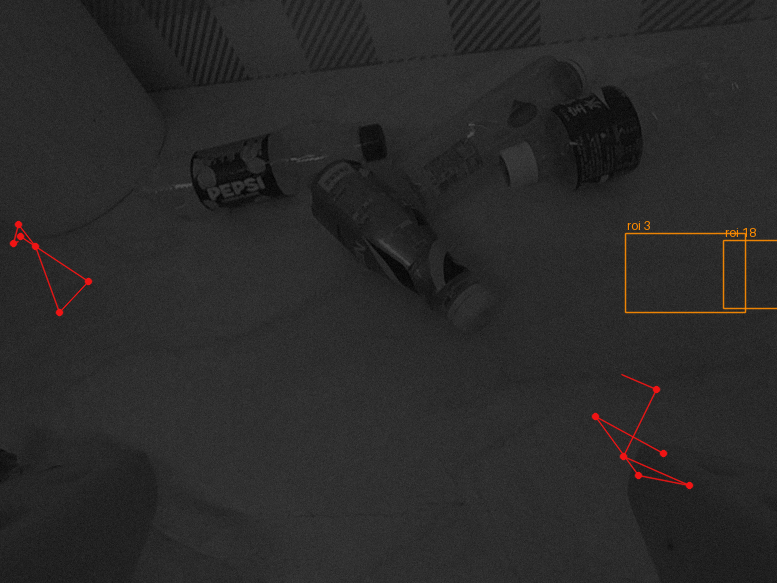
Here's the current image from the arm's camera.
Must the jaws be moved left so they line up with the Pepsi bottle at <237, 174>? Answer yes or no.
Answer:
Yes.
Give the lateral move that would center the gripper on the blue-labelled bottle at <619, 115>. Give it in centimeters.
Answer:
15.5 centimeters to the right.
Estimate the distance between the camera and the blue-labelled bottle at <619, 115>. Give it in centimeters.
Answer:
31.5 centimeters.
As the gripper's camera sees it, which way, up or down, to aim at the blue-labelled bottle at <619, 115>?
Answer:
Up.
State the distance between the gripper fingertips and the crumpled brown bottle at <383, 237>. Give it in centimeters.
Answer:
25.0 centimeters.
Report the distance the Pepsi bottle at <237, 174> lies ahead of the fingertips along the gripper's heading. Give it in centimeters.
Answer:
34.7 centimeters.
